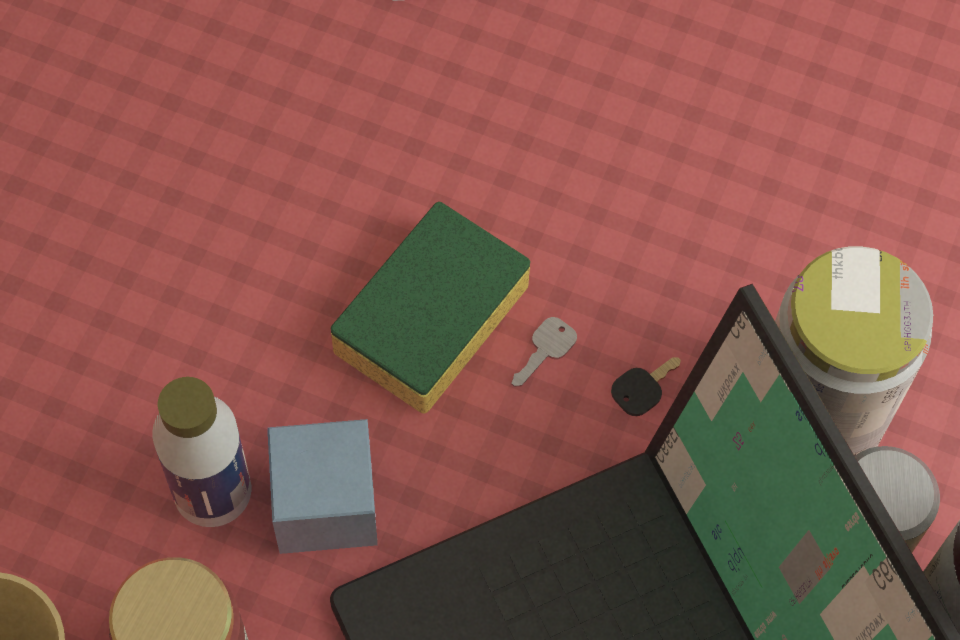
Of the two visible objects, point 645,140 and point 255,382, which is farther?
point 645,140

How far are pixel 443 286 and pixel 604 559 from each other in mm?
190

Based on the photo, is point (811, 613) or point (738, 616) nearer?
point (811, 613)

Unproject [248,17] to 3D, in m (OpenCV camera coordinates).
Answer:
(-0.154, -0.201, 1.290)

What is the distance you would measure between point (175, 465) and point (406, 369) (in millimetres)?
160

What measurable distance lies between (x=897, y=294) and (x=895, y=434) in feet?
0.511

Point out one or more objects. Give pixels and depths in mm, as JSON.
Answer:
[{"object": "key", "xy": [547, 346], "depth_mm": 1187}, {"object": "jar", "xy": [858, 336], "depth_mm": 1028}]

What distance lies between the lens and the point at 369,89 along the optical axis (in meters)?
1.268

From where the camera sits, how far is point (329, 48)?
50.43 inches

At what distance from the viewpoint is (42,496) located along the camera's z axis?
1.142 m

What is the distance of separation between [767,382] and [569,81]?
1.153 feet

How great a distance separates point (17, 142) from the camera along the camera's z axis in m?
1.246

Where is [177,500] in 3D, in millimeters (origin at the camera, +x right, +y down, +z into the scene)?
(-173, 104, 1114)

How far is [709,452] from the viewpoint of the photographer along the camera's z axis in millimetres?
1072

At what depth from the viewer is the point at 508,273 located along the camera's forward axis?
1.172 m

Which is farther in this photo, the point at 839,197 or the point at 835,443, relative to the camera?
the point at 839,197

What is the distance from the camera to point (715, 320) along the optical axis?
120.0cm

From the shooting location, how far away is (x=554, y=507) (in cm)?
113.2
